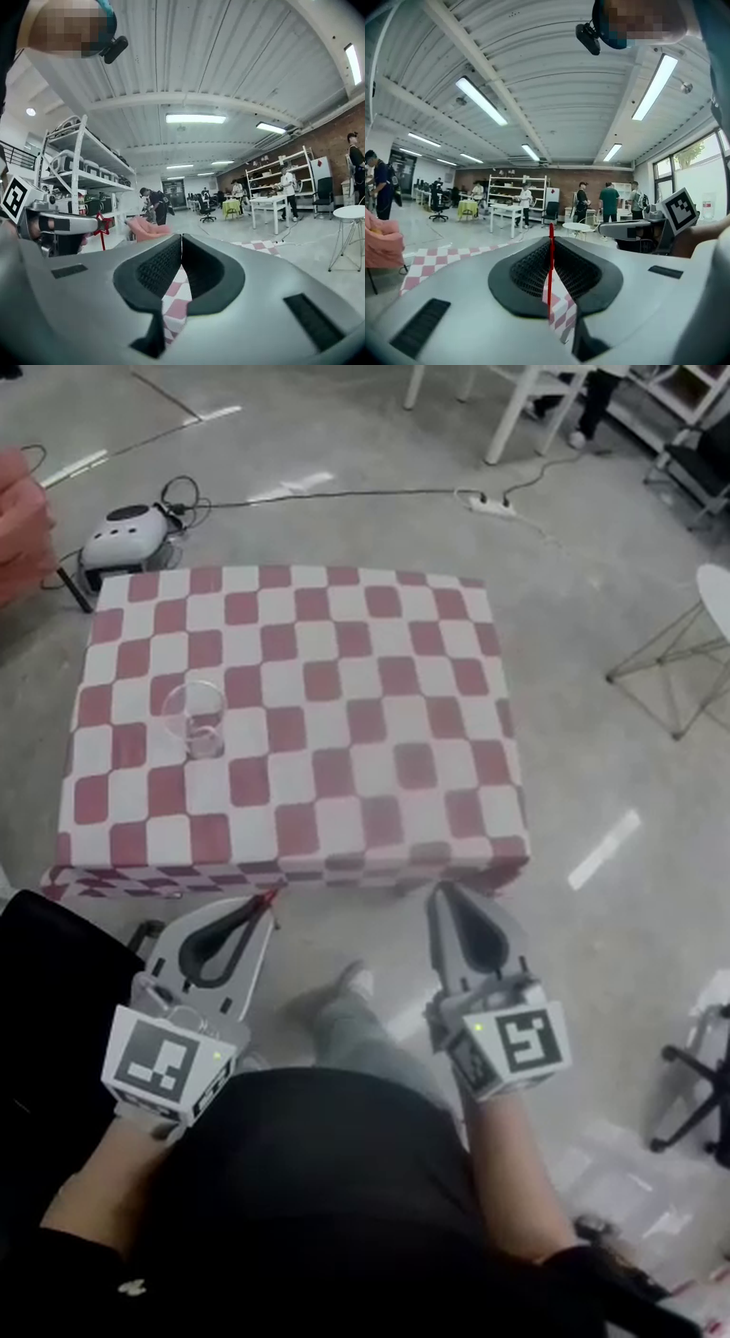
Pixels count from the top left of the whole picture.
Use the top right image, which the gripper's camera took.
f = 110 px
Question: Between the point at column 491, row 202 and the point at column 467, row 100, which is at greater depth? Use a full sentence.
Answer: When the point at column 491, row 202 and the point at column 467, row 100 are compared by camera distance, the farther is the point at column 491, row 202.

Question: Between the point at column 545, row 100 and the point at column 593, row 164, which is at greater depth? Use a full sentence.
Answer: When the point at column 545, row 100 and the point at column 593, row 164 are compared by camera distance, the farther is the point at column 593, row 164.

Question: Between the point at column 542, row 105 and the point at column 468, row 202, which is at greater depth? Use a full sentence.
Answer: When the point at column 542, row 105 and the point at column 468, row 202 are compared by camera distance, the farther is the point at column 468, row 202.

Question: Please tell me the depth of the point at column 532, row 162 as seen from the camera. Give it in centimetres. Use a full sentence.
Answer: The distance between the camera and the point at column 532, row 162 comes out to 484 centimeters.

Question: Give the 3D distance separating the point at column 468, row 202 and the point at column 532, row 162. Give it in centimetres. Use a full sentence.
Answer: A straight line from the point at column 468, row 202 to the point at column 532, row 162 would be 300 centimeters long.

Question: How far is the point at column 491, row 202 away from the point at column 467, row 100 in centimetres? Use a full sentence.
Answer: Going straight from the point at column 491, row 202 to the point at column 467, row 100 covers 446 centimeters.

